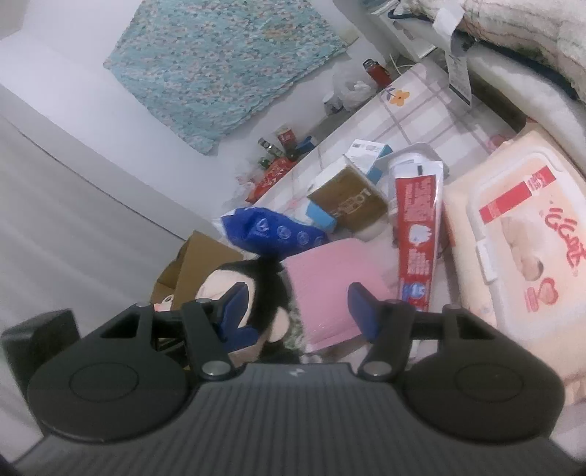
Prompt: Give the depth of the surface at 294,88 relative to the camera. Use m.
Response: It's 1.514 m away.

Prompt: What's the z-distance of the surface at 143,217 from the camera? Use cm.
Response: It's about 173.2 cm away.

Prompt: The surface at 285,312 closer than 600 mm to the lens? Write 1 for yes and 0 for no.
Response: 1

